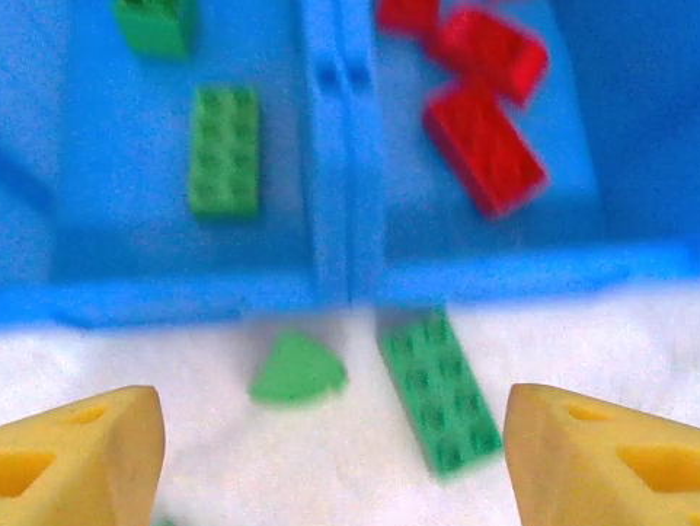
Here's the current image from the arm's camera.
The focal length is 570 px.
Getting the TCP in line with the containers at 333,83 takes 0.001 m to the right and 0.024 m up.
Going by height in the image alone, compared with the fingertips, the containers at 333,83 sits higher.
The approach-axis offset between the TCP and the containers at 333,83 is 0.119 m.
